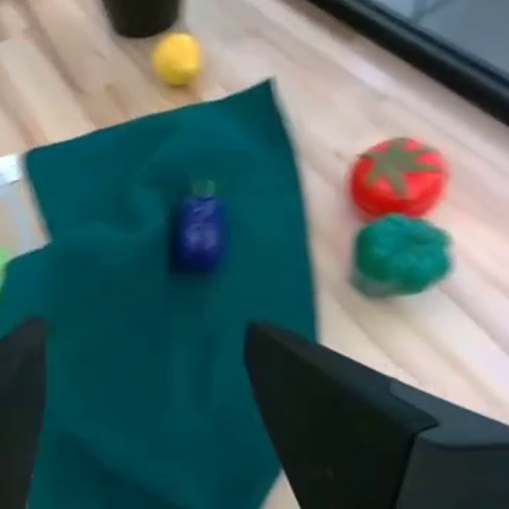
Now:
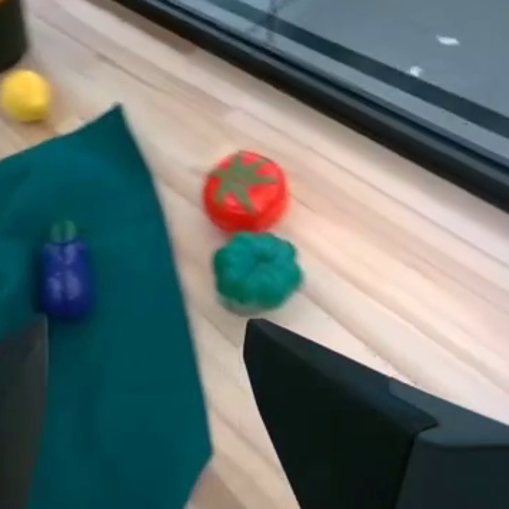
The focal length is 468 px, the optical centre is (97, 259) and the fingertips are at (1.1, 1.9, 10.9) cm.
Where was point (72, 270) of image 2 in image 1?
[210, 223]
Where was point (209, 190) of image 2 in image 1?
[359, 171]
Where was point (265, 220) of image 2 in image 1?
[417, 207]
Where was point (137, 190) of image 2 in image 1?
[278, 162]
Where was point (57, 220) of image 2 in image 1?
[198, 178]
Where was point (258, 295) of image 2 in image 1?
[402, 275]
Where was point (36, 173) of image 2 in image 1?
[182, 132]
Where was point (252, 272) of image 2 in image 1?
[401, 252]
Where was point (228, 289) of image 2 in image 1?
[368, 265]
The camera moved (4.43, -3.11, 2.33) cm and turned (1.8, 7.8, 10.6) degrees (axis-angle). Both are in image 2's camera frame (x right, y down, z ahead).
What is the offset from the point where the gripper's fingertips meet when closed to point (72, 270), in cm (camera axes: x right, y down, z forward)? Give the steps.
Same point in image 1: (210, 223)
Lens distortion: small
Without the rotation = (210, 223) rotated by (-1.8, -7.8, -10.6) degrees = (138, 224)
Shift in x = 138 − 72 = 66 px
Pixels from centre = 138 − 97 = 41 px
Depth = (focal length × move right − pixels from centre × move ahead) / shift = (468 × 4.43 − 41 × 2.33) / 66 = (2073.24 − 95.53) / 66 = 1977.71 / 66 = 30.0 cm
Right of the camera = (x − centre x) × depth / focal length = (72 − 97) × 30.0 / 468 = -1.6 cm
Down from the camera = (y − centre y) × depth / focal length = (270 − 259) × 30.0 / 468 = 0.7 cm
From the fingertips = (right, down, depth) − fingertips = (-1.6, 0.7, 30.0) − (1.1, 1.9, 10.9) = (-2.7, -1.2, 19.1) cm
Between the fingers? no
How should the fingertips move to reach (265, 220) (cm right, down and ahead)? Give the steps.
Same point in image 1: (417, 207)
Lens distortion: small
Without the rotation = (417, 207) rotated by (-1.8, -7.8, -10.6) degrees = (318, 177)
Shift in x = 318 − 265 = 53 px
Pixels from centre = 318 − 97 = 221 px
Depth = (focal length × move right − pixels from centre × move ahead) / shift = (468 × 4.43 − 221 × 2.33) / 53 = (2073.24 − 514.93) / 53 = 1558.31 / 53 = 29.4 cm
Right of the camera = (x − centre x) × depth / focal length = (265 − 97) × 29.4 / 468 = 10.6 cm
Down from the camera = (y − centre y) × depth / focal length = (220 − 259) × 29.4 / 468 = -2.4 cm
From the fingertips = (right, down, depth) − fingertips = (10.6, -2.4, 29.4) − (1.1, 1.9, 10.9) = (9.5, -4.3, 18.5) cm
Between the fingers? no
